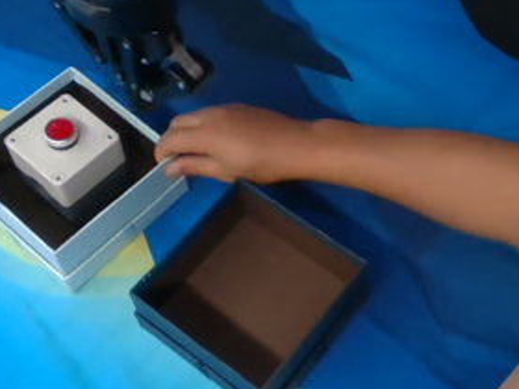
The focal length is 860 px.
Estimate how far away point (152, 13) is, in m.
0.525
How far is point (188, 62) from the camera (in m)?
0.563
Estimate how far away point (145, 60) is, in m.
0.576
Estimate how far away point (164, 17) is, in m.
0.536
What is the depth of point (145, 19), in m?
0.525
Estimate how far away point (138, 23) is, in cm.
52.4
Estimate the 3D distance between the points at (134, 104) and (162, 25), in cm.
12.1
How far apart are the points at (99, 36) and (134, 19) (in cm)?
6.2
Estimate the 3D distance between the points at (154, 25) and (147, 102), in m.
0.115
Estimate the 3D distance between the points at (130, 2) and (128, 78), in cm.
12.1
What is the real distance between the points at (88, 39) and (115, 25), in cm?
9.4
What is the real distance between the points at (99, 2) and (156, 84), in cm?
9.9
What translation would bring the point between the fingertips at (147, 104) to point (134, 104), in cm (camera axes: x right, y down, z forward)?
-0.7, 0.1, -1.3
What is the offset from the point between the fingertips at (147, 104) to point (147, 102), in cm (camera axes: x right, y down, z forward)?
0.4, 0.0, -2.0
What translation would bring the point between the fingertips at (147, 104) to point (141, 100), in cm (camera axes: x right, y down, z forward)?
0.1, -0.1, -2.4
